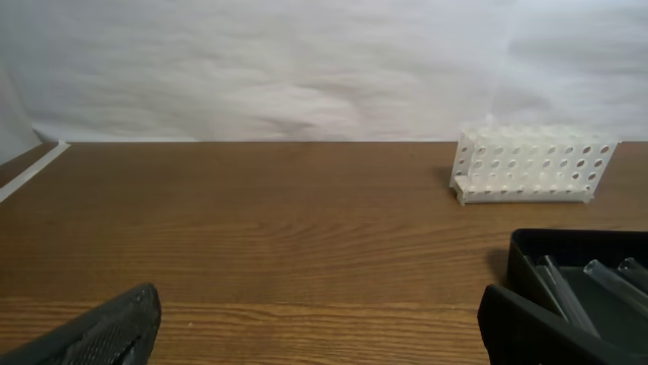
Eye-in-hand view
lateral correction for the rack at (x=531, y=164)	Right
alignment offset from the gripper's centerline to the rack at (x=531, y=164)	Right by 0.260 meters; down by 0.096 meters
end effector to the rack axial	0.341 meters
